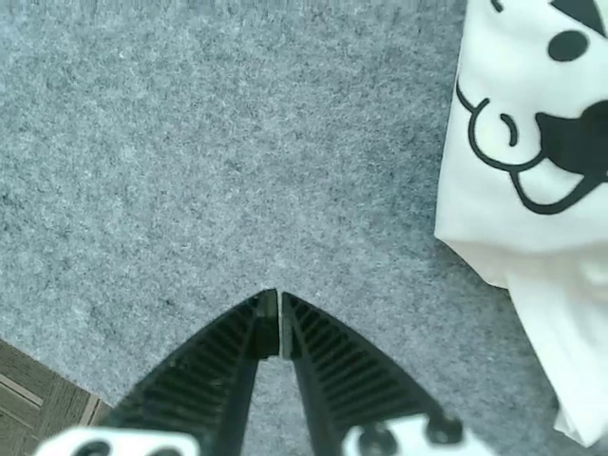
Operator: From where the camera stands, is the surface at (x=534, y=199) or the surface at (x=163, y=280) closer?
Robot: surface at (x=534, y=199)
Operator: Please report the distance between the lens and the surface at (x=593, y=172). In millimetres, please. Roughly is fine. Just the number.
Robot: 133
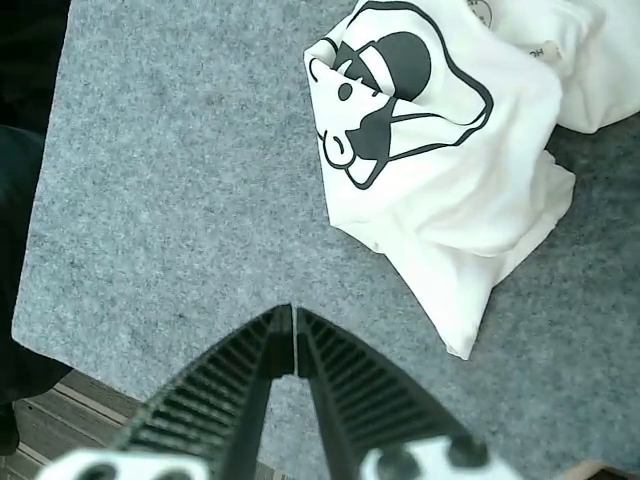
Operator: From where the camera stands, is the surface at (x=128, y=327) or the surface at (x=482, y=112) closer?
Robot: surface at (x=482, y=112)
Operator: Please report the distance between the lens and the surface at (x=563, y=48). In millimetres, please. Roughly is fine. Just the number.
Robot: 223
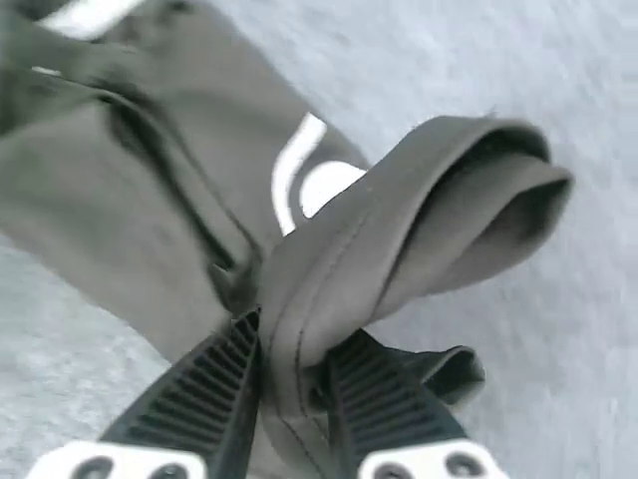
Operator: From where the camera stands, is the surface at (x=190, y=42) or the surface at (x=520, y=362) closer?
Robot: surface at (x=190, y=42)
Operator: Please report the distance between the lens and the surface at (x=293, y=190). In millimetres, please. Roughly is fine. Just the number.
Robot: 216
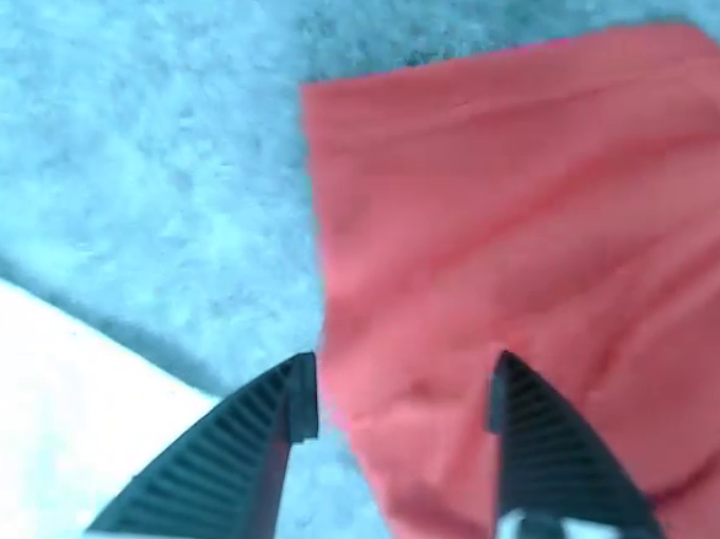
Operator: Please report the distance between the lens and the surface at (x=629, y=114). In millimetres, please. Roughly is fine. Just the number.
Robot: 147
